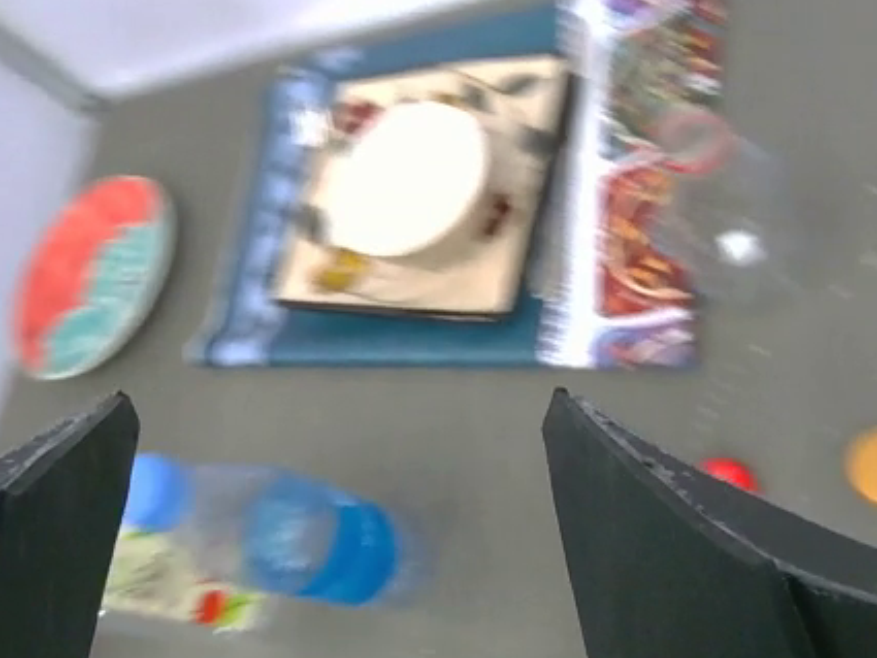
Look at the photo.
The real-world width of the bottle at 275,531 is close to 6.2 centimeters.
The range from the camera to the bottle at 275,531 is 40.0 centimeters.
